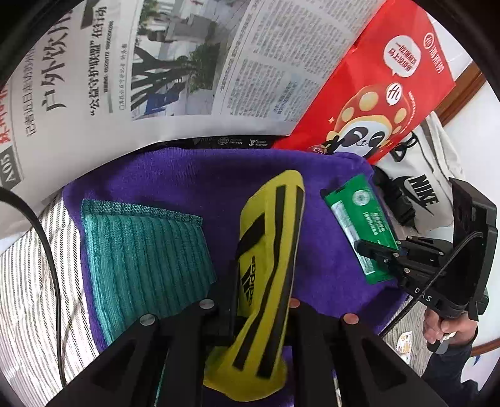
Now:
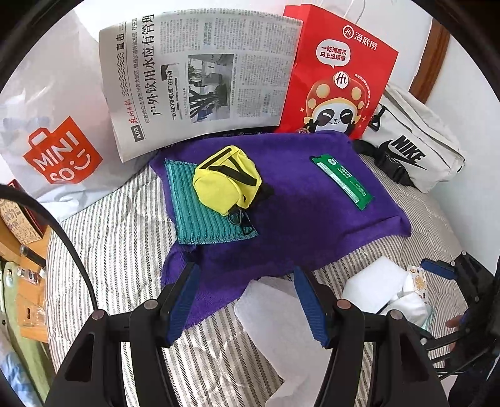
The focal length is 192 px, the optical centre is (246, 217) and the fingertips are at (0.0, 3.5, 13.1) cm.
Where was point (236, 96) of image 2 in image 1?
[234, 74]
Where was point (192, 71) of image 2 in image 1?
[152, 7]
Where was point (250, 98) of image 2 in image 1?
[261, 82]
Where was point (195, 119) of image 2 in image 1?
[140, 112]
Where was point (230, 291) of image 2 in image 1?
out of view
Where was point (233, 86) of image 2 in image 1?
[234, 51]
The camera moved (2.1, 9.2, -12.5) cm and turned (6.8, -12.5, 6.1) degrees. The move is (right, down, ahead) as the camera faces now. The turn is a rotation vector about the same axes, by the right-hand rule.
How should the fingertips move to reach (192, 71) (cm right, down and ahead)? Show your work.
In image 1: (152, 7)
Lens distortion: too large to triangulate
Depth by eye ≈ 19.1 cm
Right of the camera ≈ -7.1 cm
Down from the camera ≈ -19.2 cm
Offset = (right, down, depth) - fingertips = (-7.1, -19.2, 19.1) - (0.0, 3.5, 13.1) = (-7.1, -22.7, 6.0) cm
Between the fingers? no
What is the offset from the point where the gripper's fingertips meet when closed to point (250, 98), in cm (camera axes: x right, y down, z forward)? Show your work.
In image 1: (261, 82)
Lens distortion: large, but it has little effect on this depth
Without the rotation = (261, 82) rotated by (-6.8, 12.5, -6.1) degrees = (289, 107)
Shift in x = 289 - 250 = 39 px
Pixels from centre = 289 - 246 = 43 px
Depth = (focal length × move right - pixels from centre × move ahead) / shift = (192 × 2.1 - 43 × (-12.5)) / 39 = (403.2 - (-537.5)) / 39 = 940.7 / 39 = 24.1 cm
Right of the camera ≈ 0.6 cm
Down from the camera ≈ -17.4 cm
Offset = (right, down, depth) - fingertips = (0.6, -17.4, 24.1) - (0.0, 3.5, 13.1) = (0.6, -20.9, 11.0) cm
Between the fingers? no
